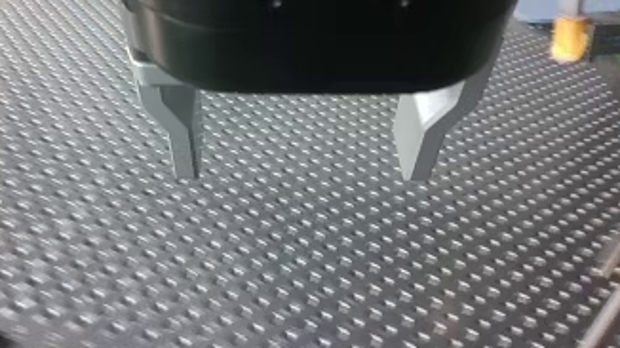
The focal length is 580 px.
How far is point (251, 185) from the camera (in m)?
0.46
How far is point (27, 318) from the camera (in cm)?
33.7
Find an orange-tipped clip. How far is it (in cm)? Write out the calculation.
Location: (571, 44)
Opposite edges: (554, 39), (586, 39)
Size in pixels = 586 − 554 = 32 px
True size ≈ 2.1 cm
Distance from the camera = focal length × true size / size in pixels = 580 × 2.1 / 32 = 38.1 cm
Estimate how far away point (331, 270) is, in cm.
39.4
